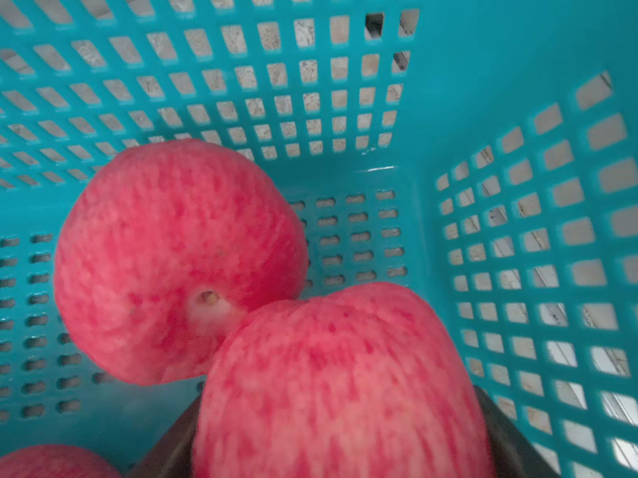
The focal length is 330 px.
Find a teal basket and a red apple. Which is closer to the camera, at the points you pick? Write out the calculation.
Teal basket: at (484, 82), depth ≈ 10.8 cm
Red apple: at (339, 398), depth ≈ 6.1 cm
Depths: 6.1 < 10.8
Answer: red apple
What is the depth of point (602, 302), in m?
0.085
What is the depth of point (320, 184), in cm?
16.5
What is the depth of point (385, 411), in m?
0.060
